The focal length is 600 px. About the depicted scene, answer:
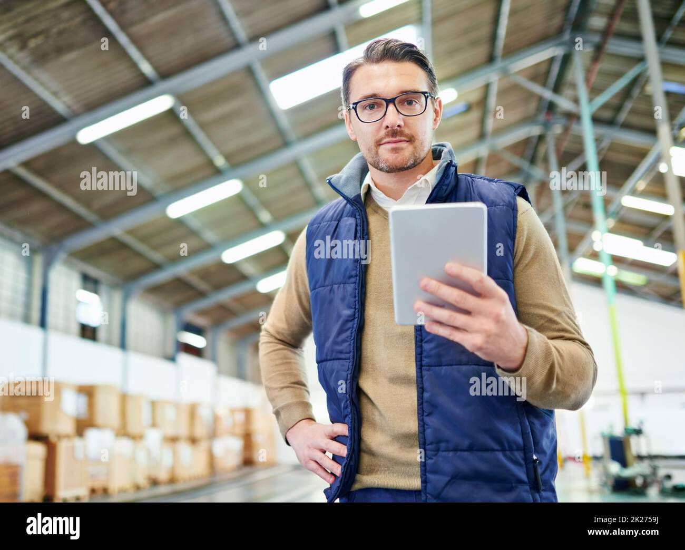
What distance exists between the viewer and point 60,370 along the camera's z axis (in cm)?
1161

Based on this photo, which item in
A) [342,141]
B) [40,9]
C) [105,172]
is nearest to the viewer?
[40,9]

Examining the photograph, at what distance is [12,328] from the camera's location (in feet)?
32.7

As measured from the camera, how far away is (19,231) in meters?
10.9

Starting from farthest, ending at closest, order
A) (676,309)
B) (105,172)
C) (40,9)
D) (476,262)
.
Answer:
(676,309)
(105,172)
(40,9)
(476,262)

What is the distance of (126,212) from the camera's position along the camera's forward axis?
37.9 ft

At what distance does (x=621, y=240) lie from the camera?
66.6ft

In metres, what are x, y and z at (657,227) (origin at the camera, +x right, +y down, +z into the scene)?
(9.86, -1.50, 18.72)

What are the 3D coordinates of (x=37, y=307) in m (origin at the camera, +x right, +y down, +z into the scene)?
(-5.62, 0.60, 11.03)

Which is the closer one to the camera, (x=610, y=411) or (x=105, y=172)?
(x=105, y=172)

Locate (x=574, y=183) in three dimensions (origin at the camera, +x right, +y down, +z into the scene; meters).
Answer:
(7.00, -2.76, 18.11)

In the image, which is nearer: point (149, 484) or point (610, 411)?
point (149, 484)

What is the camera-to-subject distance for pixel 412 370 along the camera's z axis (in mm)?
1468

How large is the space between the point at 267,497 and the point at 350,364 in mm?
11121

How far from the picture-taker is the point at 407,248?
3.86 ft

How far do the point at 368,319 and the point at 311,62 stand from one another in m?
8.99

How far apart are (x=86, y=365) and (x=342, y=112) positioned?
12114 mm

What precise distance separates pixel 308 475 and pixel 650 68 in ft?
45.3

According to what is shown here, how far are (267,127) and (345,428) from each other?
33.0 ft

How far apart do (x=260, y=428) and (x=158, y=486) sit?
605 cm

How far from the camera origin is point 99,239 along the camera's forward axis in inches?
468

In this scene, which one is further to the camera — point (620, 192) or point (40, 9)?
point (620, 192)

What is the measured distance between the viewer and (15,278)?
10594 mm
